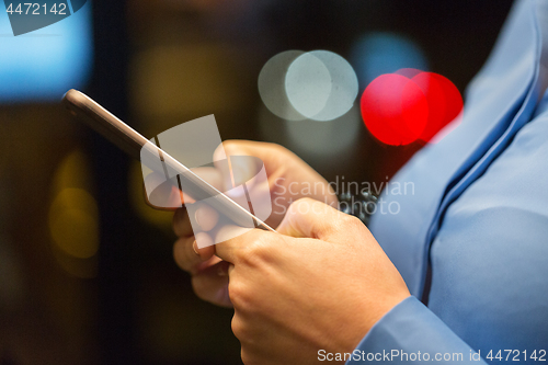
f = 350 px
Need depth of the smartphone located at [152, 150] from the camera.
(1) 798 mm
(2) 377 mm
(3) 178 mm
(4) 1690 mm
Answer: 3
Need to know how long the smartphone located at [152, 150] is before moving on.
(1) 127 mm
(2) 84 mm
Answer: 1
